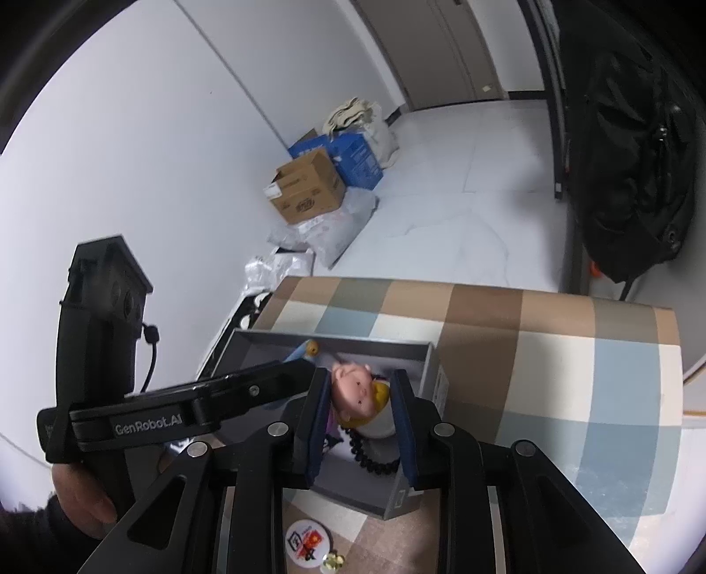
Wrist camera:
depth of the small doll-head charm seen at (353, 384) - 0.108 m
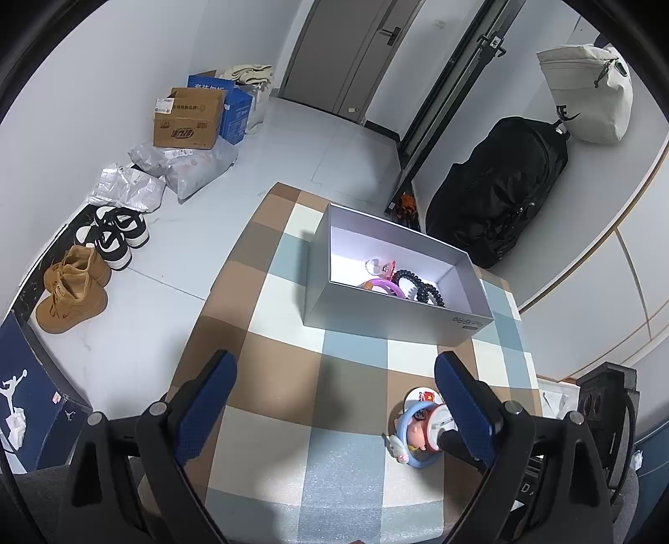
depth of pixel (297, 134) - 1.484 m
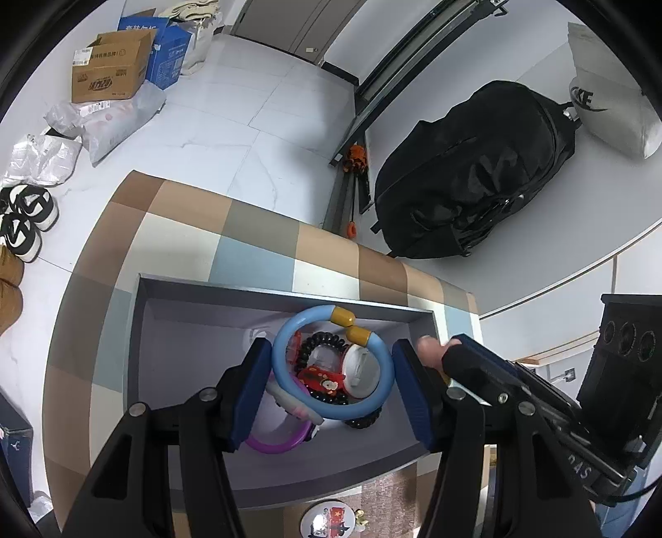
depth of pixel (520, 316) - 0.431 m
